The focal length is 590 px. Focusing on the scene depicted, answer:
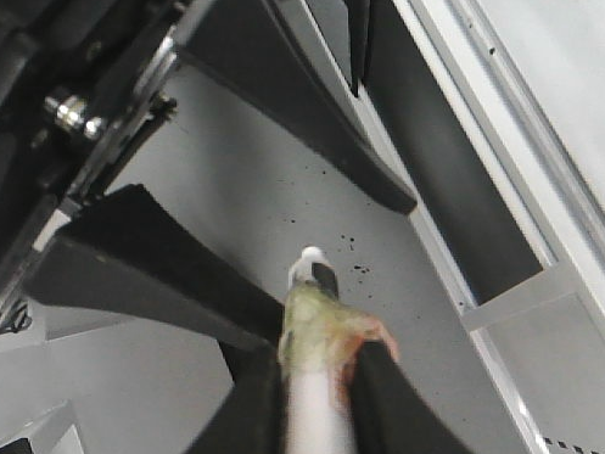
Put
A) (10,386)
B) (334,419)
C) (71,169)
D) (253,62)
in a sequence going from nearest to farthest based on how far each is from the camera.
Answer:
(334,419)
(253,62)
(71,169)
(10,386)

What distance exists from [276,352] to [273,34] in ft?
0.226

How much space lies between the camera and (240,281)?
0.557 ft

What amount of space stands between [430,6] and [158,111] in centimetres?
26.3

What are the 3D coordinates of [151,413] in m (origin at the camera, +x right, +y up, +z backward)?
(-0.174, -0.216, -0.698)

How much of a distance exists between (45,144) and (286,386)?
8.9cm

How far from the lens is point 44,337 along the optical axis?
0.602m

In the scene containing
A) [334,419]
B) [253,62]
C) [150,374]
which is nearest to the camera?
[334,419]

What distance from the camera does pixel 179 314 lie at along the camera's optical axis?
0.153 m

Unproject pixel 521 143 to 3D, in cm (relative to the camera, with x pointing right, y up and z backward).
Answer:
(13.0, 5.0, -35.1)

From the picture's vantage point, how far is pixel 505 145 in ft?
1.173

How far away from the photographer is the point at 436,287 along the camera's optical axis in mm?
1132

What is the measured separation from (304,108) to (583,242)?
0.254m

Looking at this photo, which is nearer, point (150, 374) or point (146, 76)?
point (146, 76)

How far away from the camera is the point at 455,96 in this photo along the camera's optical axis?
42.4cm

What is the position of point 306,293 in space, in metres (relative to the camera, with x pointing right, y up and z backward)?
(0.001, -0.014, -0.128)

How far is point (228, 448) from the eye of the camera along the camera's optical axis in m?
0.079

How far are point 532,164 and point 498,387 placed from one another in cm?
37.9

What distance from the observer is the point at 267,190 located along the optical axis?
1219 mm

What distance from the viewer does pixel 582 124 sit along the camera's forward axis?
27.3cm

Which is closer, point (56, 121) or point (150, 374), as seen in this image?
point (56, 121)

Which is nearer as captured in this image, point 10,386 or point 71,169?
point 71,169

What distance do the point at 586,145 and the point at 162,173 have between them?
106.1 cm
